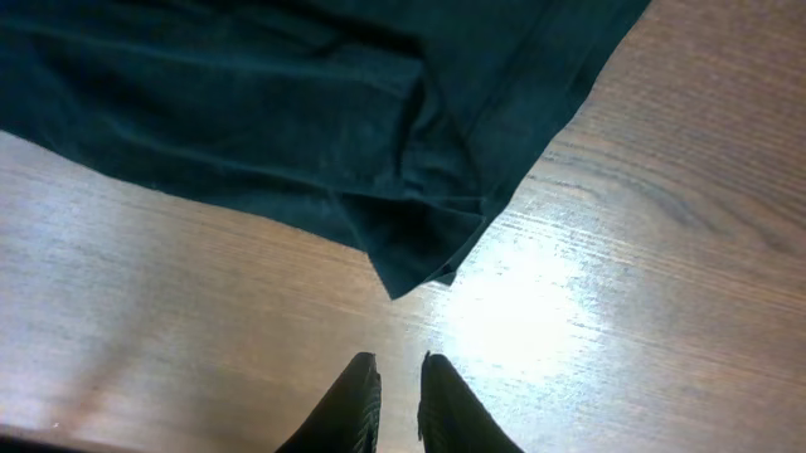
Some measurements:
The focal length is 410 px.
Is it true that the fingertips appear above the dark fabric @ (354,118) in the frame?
nope
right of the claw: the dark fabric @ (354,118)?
nope
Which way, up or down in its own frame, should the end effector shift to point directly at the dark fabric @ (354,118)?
up
